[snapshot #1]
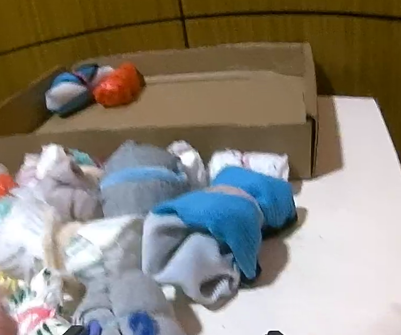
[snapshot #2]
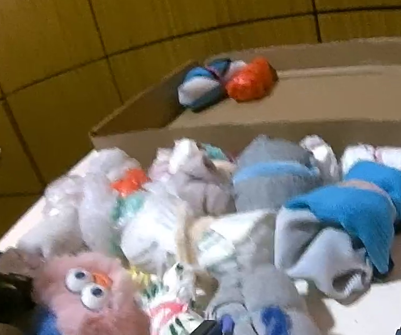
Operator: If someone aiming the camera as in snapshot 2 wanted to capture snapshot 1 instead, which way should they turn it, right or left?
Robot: right
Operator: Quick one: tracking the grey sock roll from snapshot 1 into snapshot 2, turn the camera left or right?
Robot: right
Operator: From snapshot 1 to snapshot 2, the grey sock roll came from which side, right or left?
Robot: left
